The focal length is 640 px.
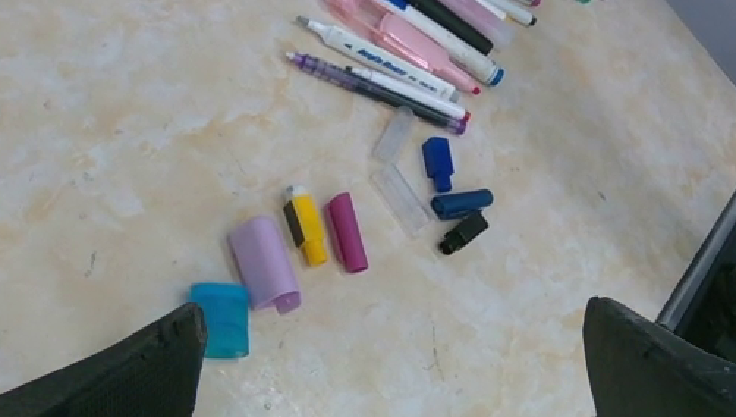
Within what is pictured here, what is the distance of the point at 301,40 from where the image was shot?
1.255 ft

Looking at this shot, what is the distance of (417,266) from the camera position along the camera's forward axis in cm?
34.9

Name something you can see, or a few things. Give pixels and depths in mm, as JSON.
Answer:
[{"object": "pens", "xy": [398, 27], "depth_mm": 406}]

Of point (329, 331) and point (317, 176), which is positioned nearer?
point (329, 331)

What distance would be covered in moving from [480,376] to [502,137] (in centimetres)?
16.8

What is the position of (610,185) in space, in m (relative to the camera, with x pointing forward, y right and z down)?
(0.458, 0.179, -0.017)

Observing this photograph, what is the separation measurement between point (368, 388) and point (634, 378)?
0.679 feet

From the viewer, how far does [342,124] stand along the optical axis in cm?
37.0

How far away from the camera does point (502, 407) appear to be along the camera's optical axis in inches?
13.20

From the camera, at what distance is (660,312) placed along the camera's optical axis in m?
0.42

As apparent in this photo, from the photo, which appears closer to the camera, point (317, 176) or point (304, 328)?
point (304, 328)

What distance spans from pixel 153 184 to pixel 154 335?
0.20 meters

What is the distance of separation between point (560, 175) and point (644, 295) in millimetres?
101

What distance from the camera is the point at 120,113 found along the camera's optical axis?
0.31 m

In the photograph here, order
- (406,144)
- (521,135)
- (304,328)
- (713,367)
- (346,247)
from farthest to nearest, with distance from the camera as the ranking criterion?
1. (521,135)
2. (406,144)
3. (346,247)
4. (304,328)
5. (713,367)

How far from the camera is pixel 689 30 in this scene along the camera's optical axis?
62.4cm

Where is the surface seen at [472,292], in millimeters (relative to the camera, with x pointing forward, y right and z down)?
(359, 60, 48)

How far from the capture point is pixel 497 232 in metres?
0.39
